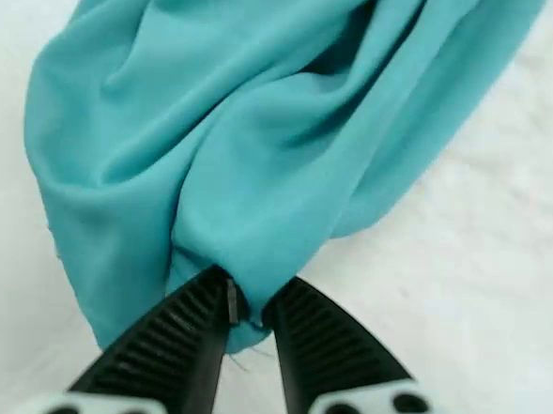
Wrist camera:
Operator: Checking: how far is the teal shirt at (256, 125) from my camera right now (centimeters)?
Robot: 13.5 centimeters from the camera.
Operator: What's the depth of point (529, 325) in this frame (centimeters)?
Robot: Looks like 16.6 centimeters.
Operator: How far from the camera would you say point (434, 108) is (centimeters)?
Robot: About 14.3 centimeters from the camera.
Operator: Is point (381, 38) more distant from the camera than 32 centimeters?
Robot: No.
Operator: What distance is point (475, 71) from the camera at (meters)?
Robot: Its depth is about 0.140 meters.
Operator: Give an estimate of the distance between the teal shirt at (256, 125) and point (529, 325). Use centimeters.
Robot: Roughly 13.1 centimeters.
